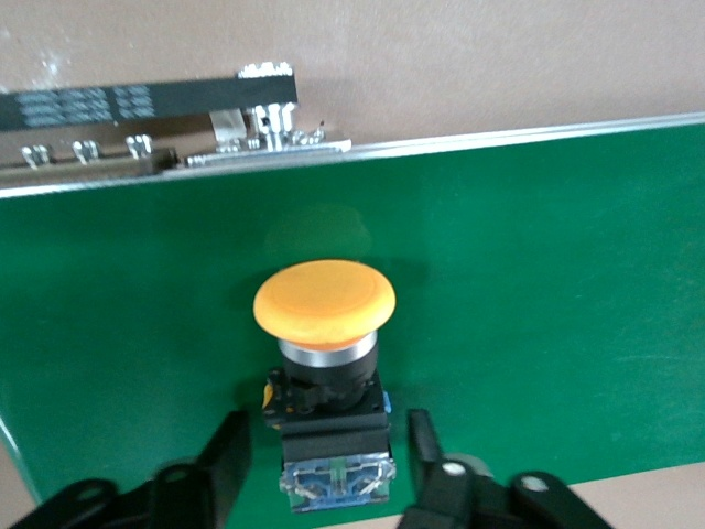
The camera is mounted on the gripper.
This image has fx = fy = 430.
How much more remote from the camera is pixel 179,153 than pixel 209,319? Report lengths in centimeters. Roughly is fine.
roughly 4 cm
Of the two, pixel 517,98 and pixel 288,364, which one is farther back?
pixel 517,98
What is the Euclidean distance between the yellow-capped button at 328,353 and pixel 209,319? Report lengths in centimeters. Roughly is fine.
roughly 4 cm
